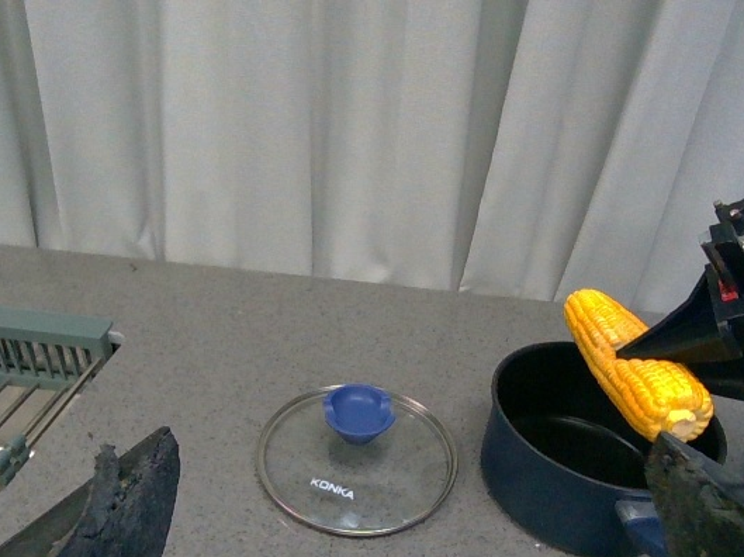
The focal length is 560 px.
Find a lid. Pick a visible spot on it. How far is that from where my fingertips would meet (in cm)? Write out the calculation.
Where the fingertips would meet: pixel (413, 448), depth ≈ 10.2 cm
Lid: pixel (362, 485), depth ≈ 45.3 cm
Forward = object depth − fingertip depth = 45.3 − 10.2 = 35.1 cm
Right of the fingertips ≈ -0.6 cm
Down from the fingertips ≈ 9.4 cm
Total distance = √(forward² + right² + down²) = √(35.1² + (-0.6)² + 9.4²) = 36.3 cm
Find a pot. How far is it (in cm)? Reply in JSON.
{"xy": [546, 408], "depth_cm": 51.9}
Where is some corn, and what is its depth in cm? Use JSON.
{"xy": [658, 394], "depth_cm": 31.4}
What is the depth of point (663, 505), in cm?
9.4
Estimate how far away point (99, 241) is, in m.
0.76
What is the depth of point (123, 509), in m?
0.08
